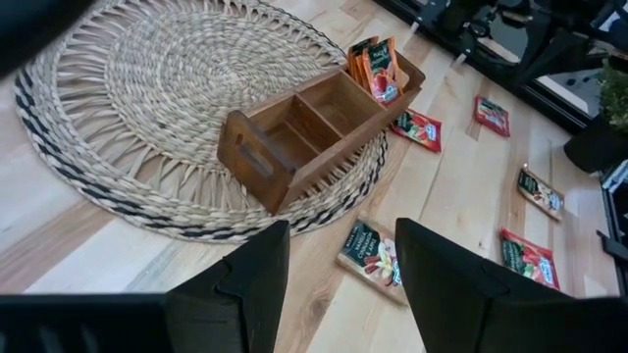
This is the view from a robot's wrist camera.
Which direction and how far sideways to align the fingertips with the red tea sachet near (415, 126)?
Right by 122 mm.
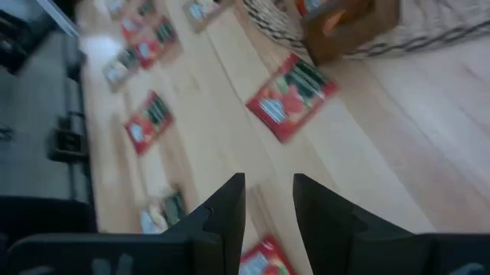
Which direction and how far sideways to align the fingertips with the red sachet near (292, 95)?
Right by 36 mm.
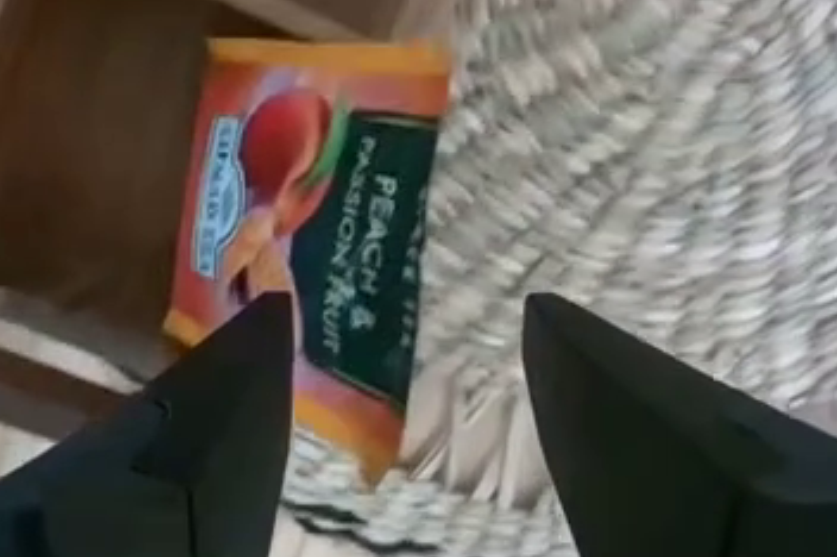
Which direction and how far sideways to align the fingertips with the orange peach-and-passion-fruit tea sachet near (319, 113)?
Left by 13 mm.
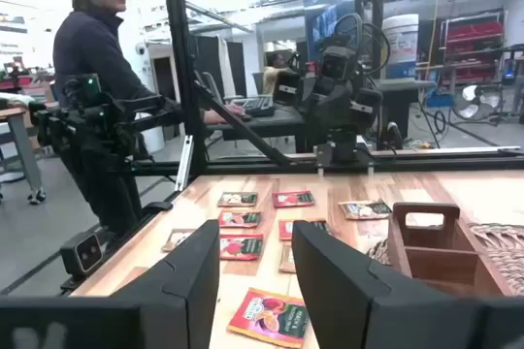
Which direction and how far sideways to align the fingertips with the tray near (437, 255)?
Right by 202 mm.
